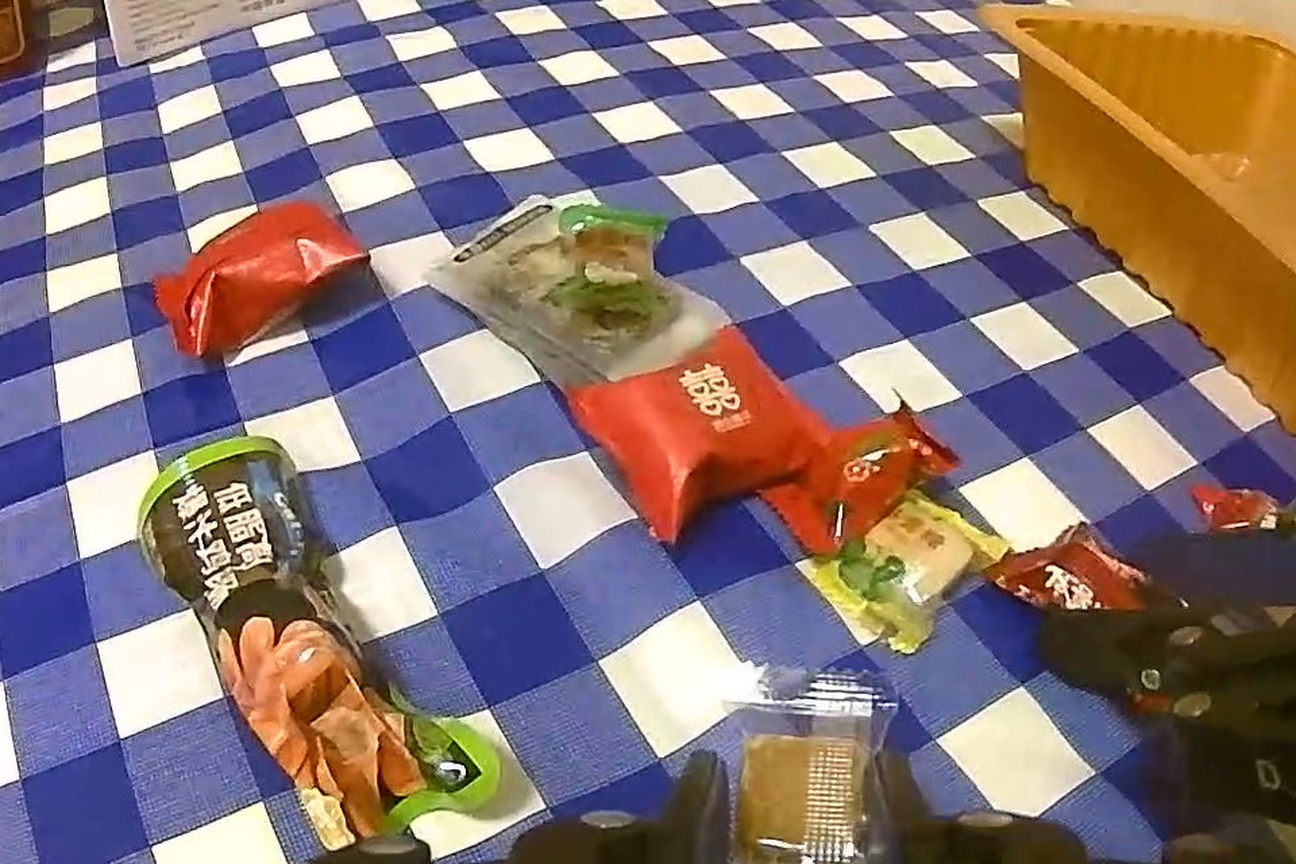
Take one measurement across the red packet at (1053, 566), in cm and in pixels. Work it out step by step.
True size ≈ 3.6 cm
Endpoints: (990, 568), (1130, 565)
Size in pixels = √((1130 − 990)² + (568 − 565)²) = 140 px
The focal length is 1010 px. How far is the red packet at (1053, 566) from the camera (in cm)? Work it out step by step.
Depth = focal length × true size ÷ size in pixels = 1010 × 3.6 ÷ 140 = 26.0 cm
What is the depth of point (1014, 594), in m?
0.25
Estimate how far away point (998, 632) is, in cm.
24.4
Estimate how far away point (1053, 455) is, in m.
0.29
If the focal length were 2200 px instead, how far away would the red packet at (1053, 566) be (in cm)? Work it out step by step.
Depth = focal length × true size ÷ size in pixels = 2200 × 3.6 ÷ 140 = 56.6 cm
